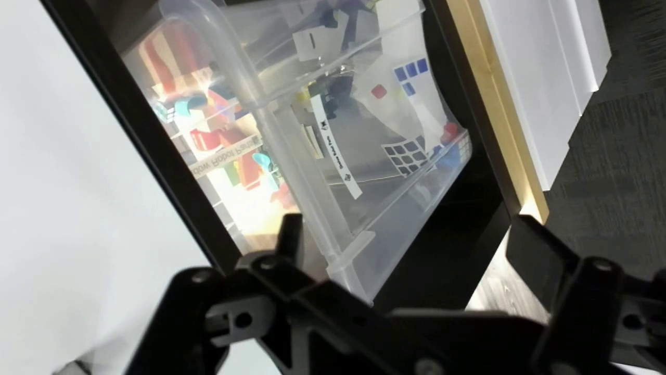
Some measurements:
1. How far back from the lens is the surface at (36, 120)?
roughly 17.7cm
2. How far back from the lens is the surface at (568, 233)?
roughly 143.8cm
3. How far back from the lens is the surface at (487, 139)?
roughly 47.5cm
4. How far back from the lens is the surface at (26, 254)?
roughly 17.2cm
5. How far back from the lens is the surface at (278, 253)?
roughly 12.2cm
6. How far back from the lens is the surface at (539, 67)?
roughly 58.5cm
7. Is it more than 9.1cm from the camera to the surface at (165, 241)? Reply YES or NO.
YES
